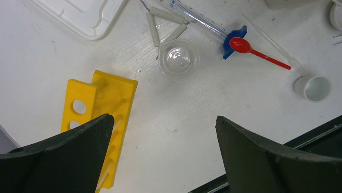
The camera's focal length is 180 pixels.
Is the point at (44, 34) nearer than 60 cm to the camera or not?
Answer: yes
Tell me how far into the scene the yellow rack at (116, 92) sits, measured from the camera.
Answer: Looking through the camera, the yellow rack at (116, 92) is about 31.3 cm away.
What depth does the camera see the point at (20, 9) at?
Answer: Seen from the camera, the point at (20, 9) lies at a depth of 29.2 cm.
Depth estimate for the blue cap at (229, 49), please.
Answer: Looking through the camera, the blue cap at (229, 49) is about 26.5 cm away.
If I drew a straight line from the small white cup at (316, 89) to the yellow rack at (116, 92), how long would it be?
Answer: Measured point to point, the small white cup at (316, 89) and the yellow rack at (116, 92) are 34.3 cm apart.
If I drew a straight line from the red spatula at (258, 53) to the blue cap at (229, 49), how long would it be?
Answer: The Euclidean distance from the red spatula at (258, 53) to the blue cap at (229, 49) measures 5.0 cm.
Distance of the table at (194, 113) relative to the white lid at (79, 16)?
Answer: distance from the white lid at (79, 16) to the table at (194, 113) is roughly 26.1 cm
